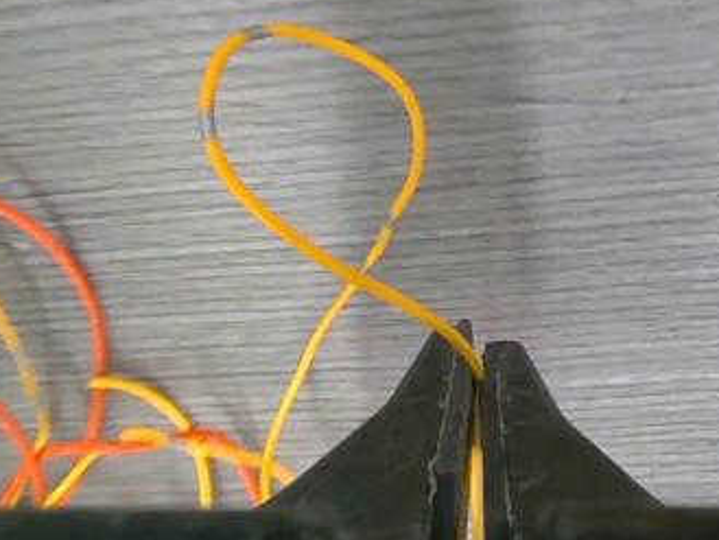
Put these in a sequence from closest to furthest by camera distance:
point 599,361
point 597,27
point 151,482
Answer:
1. point 597,27
2. point 599,361
3. point 151,482

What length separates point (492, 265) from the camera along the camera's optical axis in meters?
0.166

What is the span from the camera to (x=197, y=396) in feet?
0.621

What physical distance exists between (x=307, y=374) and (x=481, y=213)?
47 millimetres

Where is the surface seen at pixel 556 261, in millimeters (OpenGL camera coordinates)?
(35, 2, -164)

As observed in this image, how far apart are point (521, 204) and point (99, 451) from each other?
97mm

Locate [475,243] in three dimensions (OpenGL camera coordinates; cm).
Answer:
(2.1, 0.5, -16.6)

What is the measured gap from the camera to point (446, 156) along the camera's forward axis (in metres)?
0.161

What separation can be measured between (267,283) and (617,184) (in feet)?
0.215

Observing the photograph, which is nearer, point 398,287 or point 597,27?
point 597,27

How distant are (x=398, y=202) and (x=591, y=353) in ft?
0.146

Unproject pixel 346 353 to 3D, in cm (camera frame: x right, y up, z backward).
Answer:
(-0.2, -1.5, -17.9)

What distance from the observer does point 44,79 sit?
6.68 inches

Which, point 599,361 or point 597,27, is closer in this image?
point 597,27

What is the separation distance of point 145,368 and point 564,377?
8.0cm

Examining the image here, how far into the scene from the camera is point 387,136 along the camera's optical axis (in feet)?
0.529

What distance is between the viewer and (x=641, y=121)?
151 millimetres

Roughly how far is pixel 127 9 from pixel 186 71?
0.044ft

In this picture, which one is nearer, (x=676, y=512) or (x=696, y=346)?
(x=676, y=512)

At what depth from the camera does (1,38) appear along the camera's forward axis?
0.168m

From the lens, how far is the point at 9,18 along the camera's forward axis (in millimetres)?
167

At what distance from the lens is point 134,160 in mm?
172

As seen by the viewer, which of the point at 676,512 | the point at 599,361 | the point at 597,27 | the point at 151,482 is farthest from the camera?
the point at 151,482
